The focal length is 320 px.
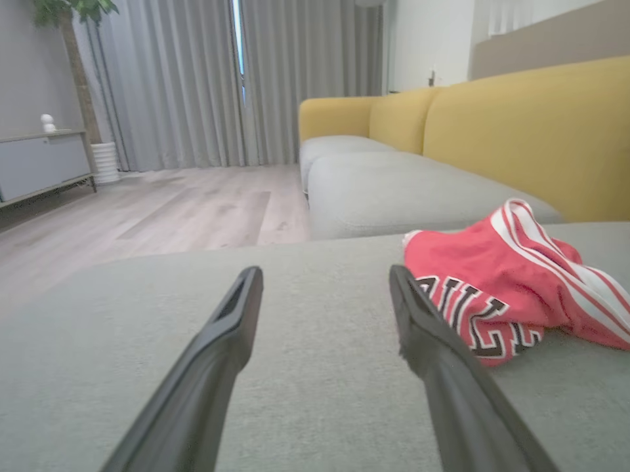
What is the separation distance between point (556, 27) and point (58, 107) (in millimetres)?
3510

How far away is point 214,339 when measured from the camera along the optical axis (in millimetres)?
74

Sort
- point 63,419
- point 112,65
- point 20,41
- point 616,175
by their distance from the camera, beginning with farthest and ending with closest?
point 112,65, point 20,41, point 616,175, point 63,419

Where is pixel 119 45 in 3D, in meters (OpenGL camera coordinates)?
(-1.995, 1.945, -3.308)

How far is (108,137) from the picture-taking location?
3535mm

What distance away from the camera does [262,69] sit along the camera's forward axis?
348.6cm

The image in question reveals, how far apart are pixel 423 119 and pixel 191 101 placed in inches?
109.26

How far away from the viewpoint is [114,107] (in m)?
3.490

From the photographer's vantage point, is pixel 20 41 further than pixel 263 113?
No

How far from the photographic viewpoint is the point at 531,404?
0.201 m

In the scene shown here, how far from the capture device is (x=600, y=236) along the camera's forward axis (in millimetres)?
456

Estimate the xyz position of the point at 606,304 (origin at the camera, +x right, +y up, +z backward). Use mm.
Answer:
(218, -51, -225)

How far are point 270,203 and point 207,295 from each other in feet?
6.054

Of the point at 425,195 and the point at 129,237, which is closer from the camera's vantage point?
the point at 425,195

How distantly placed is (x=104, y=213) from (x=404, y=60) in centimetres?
267.1

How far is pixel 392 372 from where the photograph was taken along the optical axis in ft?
0.763

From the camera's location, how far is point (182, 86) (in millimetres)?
3485

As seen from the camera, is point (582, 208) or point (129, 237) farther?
point (129, 237)

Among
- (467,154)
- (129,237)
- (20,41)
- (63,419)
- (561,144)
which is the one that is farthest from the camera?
(20,41)

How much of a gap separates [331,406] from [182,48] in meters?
4.014

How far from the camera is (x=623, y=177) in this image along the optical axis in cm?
65.0

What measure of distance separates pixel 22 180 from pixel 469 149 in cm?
248.7

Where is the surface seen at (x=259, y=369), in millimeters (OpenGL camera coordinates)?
(-43, -103, -243)
